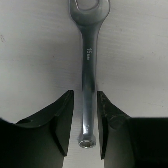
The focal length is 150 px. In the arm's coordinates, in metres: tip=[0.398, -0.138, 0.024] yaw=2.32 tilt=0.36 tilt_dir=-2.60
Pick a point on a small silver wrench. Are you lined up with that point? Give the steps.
Small silver wrench: pixel (89, 52)
Going straight down, the gripper lands at: (84, 91)
Gap right in the picture ≈ 0.005 m
Gap up in the picture ≈ 0.042 m
Picture right, in the arm's axes = (cos(yaw), sin(yaw)) = (cos(2.32), sin(2.32)) = (-0.681, 0.732)
Picture up, in the arm's axes = (-sin(yaw), cos(yaw)) = (-0.732, -0.681)
Move = gap right * picture right + gap up * picture up = 0.005 * (-0.681, 0.732) + 0.042 * (-0.732, -0.681) = (-0.034, -0.025) m
Target = tip + move = (0.398, -0.138) + (-0.034, -0.025) = (0.364, -0.163) m
Distance to move = sqrt((-0.034)^2 + (-0.025)^2) = 0.042 m
Lined up (within 0.02 m)? 0.042 >= 0.02, so no
